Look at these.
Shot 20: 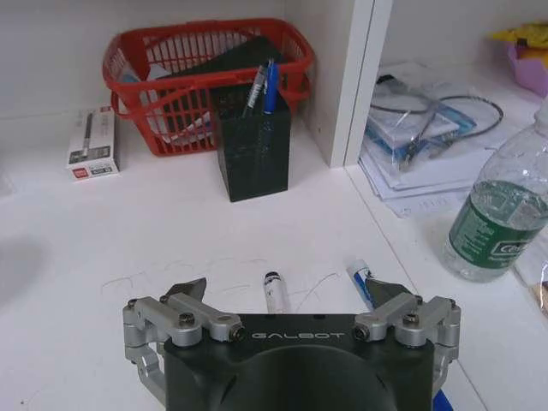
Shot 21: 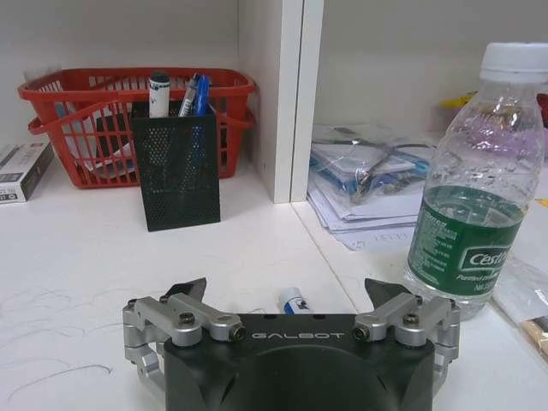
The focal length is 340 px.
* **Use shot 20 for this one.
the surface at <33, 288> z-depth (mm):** 320
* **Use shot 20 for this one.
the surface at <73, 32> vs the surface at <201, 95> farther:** surface at <73, 32>
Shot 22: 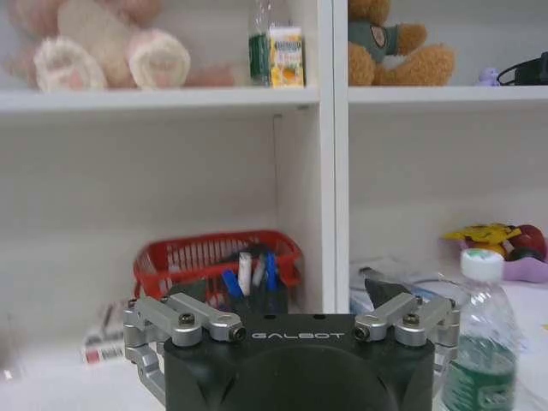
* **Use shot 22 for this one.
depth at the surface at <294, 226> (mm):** 564
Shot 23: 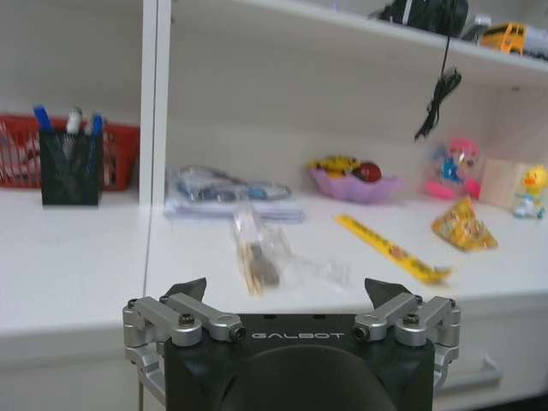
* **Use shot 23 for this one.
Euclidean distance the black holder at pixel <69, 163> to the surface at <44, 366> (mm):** 330
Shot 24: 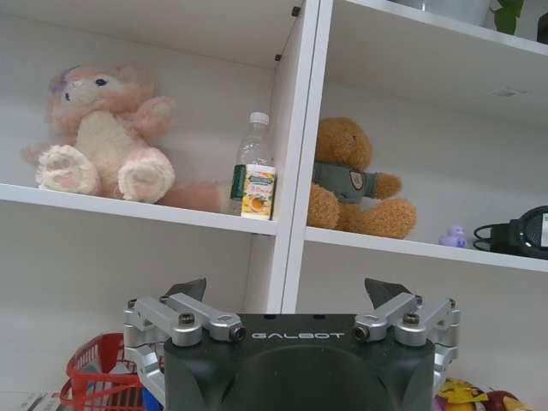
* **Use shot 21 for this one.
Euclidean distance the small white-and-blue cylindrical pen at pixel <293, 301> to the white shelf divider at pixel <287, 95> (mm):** 198
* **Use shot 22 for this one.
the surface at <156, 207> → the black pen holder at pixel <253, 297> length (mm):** 303
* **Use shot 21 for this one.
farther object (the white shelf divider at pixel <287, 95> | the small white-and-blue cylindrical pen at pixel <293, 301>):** white shelf divider
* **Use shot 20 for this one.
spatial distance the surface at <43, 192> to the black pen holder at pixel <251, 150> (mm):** 271
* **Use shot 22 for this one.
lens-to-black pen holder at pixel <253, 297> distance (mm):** 402
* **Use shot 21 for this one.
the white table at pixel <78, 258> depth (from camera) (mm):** 286
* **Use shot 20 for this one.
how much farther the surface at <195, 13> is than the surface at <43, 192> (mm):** 71
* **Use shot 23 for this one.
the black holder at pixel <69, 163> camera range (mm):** 481
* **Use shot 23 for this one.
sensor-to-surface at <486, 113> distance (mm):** 996
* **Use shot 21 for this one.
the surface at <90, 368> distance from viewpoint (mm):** 196
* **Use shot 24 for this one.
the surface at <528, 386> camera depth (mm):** 764
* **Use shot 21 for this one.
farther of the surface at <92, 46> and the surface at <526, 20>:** surface at <526, 20>
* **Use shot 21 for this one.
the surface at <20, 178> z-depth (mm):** 368
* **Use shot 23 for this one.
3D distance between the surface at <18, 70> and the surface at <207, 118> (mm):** 364
